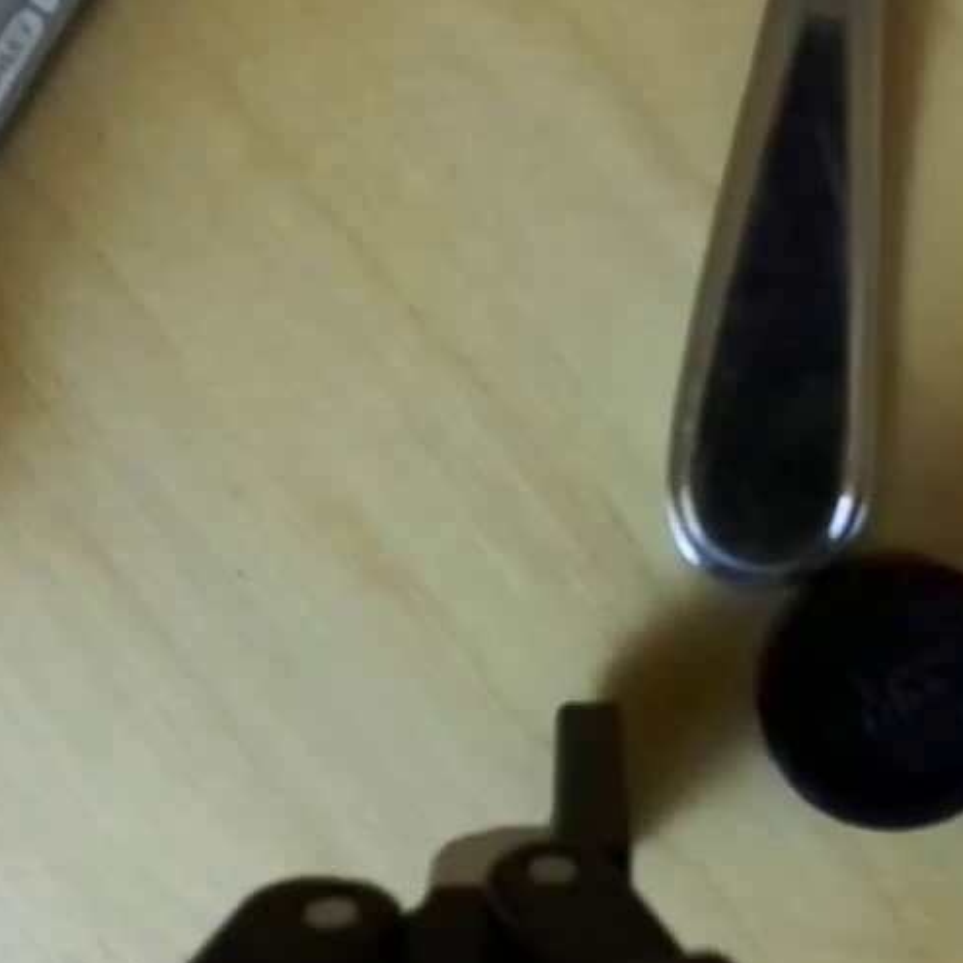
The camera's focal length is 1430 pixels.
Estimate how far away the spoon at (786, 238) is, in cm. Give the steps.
Actual span ≈ 1.9 cm
Edge pixels: (709, 234), (884, 244)
Apparent span = sqrt((884 - 709)^2 + (244 - 234)^2) = 175 px
Distance = focal length * actual span / apparent span = 1430 * 1.9 / 175 = 15.5 cm
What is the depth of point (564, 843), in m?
0.126
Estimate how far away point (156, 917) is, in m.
0.175
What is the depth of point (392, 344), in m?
0.163
